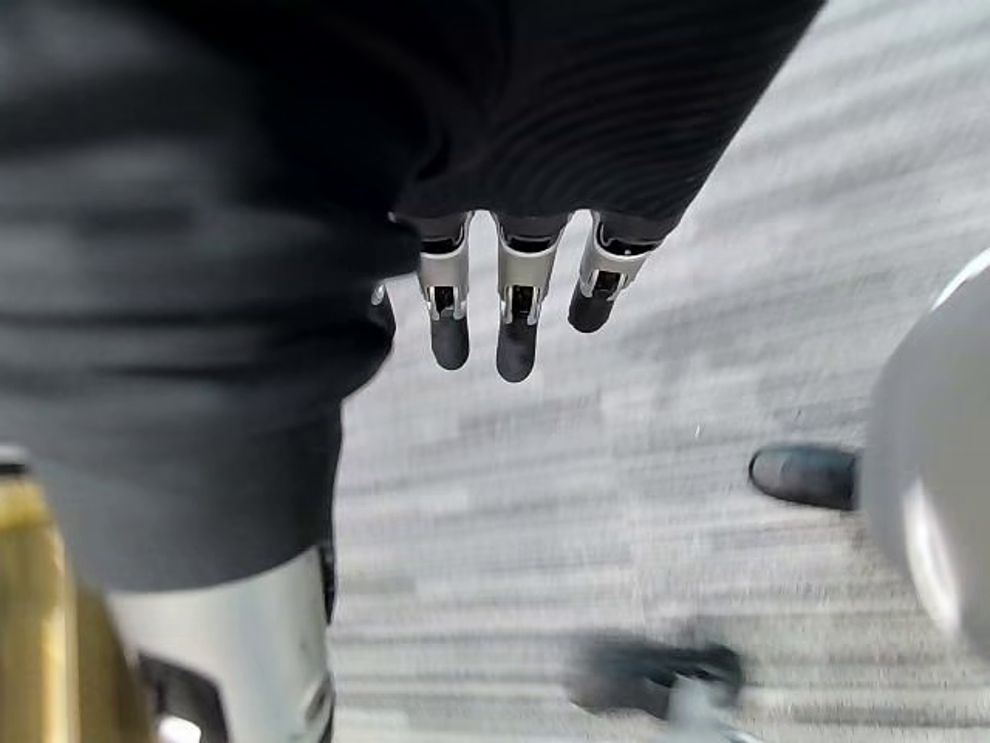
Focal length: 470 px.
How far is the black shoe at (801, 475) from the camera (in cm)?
49.4
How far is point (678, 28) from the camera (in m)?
0.05
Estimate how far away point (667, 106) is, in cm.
6.0
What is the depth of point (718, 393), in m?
0.54
